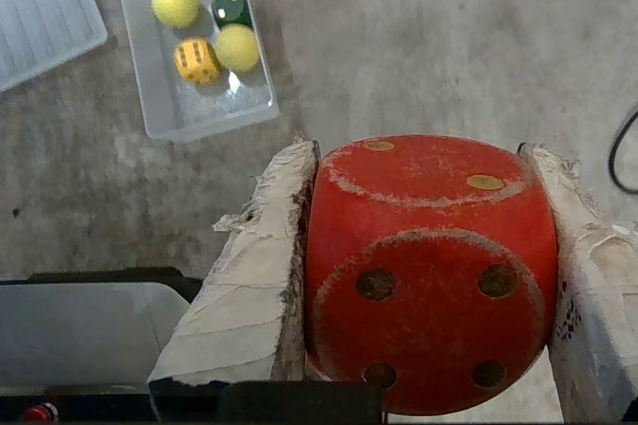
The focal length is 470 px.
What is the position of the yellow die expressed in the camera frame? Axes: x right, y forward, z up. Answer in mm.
(-258, 669, 174)
